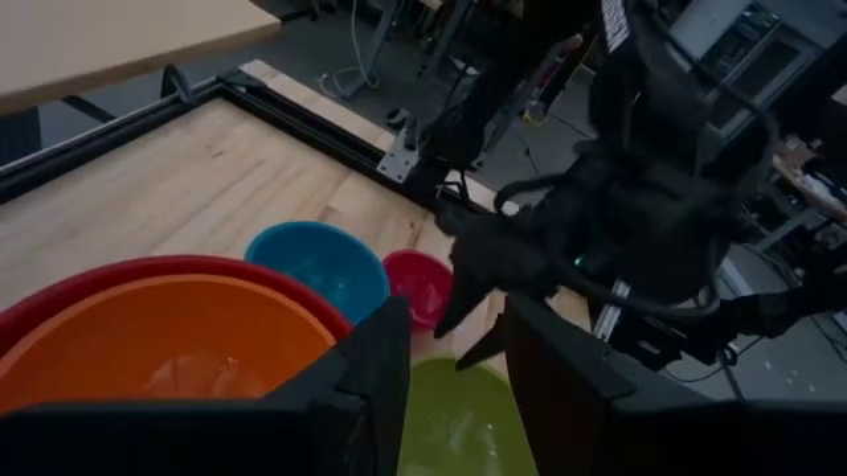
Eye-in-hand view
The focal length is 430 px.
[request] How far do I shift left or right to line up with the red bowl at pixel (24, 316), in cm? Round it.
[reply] Should be 25cm left.
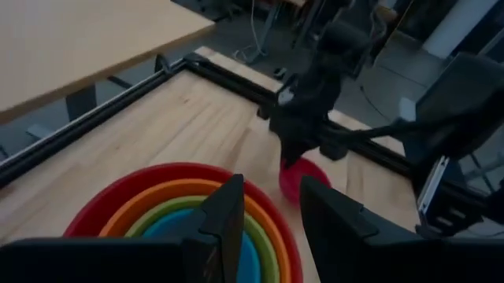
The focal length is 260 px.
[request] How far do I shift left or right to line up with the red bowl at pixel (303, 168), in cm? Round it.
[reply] Should be 9cm right.
